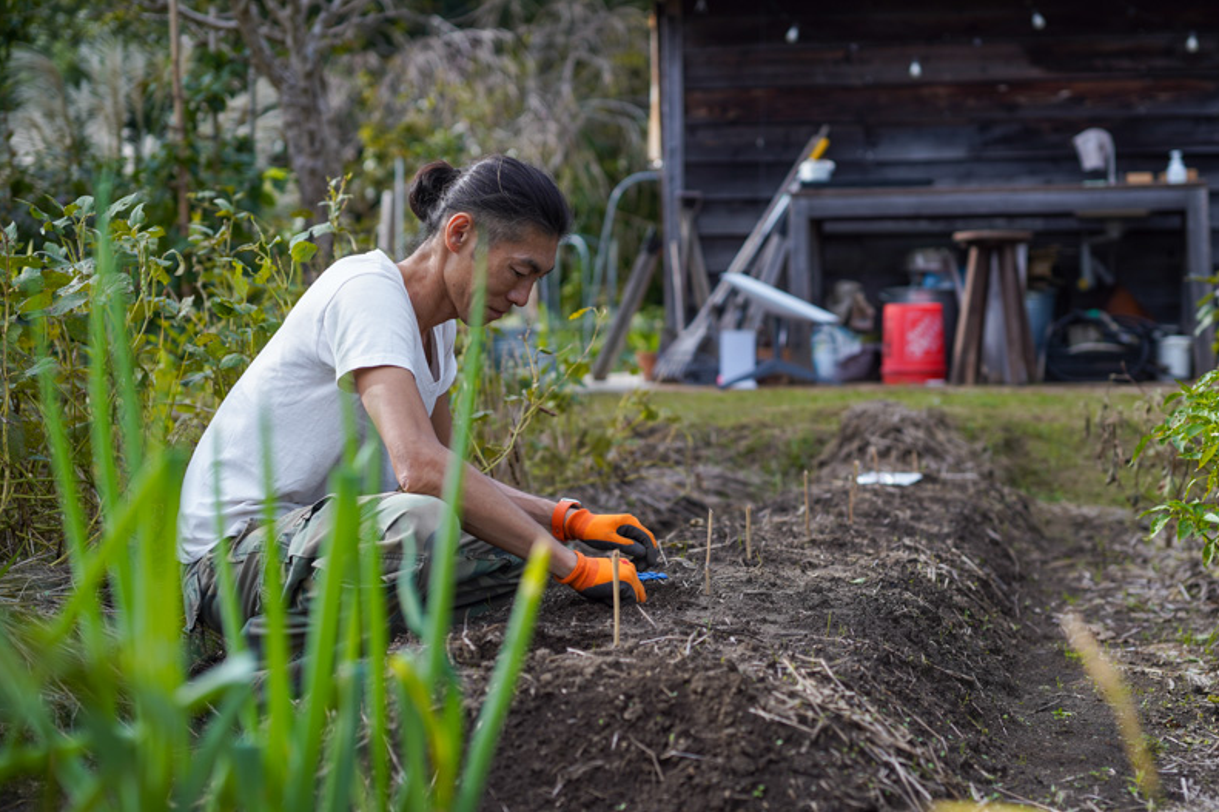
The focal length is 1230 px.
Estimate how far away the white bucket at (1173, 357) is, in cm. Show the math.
Edge pixels: (1175, 334), (1175, 379)
Physical size ≈ 26.9 cm
Size in the image = 379 − 334 = 45 px
Depth = focal length × physical size ÷ size in the image = 1230 × 26.9 ÷ 45 = 735.3 cm
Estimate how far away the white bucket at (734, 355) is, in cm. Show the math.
Edge pixels: (737, 329), (737, 388)
Physical size ≈ 34.9 cm
Size in the image = 388 − 329 = 59 px
Depth = focal length × physical size ÷ size in the image = 1230 × 34.9 ÷ 59 = 727.6 cm
